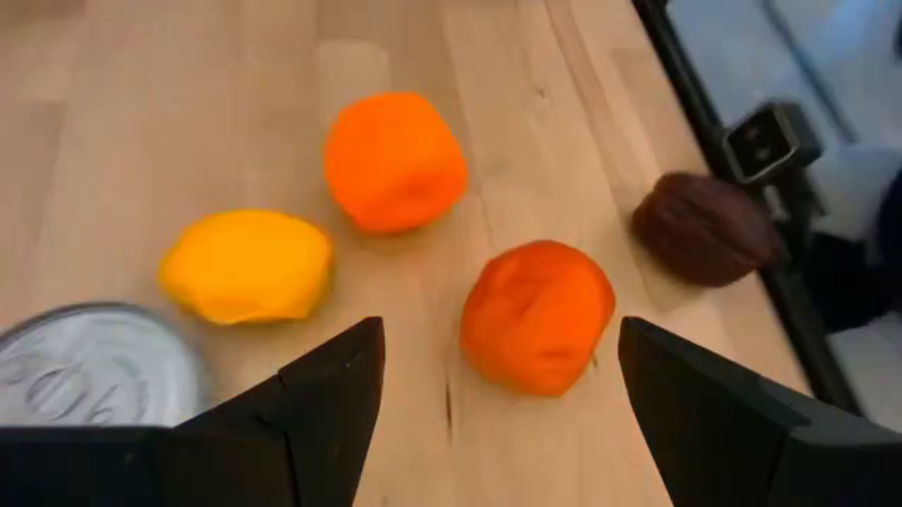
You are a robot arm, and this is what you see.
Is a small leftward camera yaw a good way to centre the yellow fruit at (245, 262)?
yes
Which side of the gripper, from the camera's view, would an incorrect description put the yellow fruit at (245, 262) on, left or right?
right
